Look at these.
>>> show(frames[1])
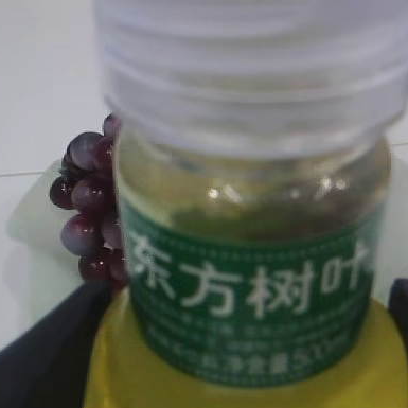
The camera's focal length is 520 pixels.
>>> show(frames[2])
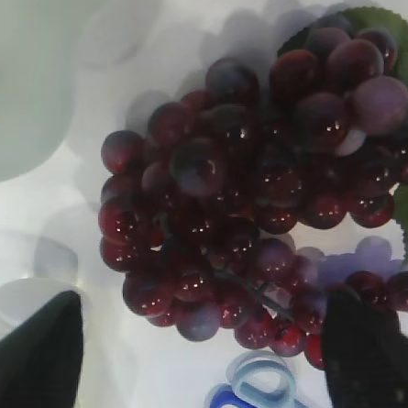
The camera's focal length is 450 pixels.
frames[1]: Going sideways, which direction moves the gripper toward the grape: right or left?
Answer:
left
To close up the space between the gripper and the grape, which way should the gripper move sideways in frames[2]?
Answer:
right
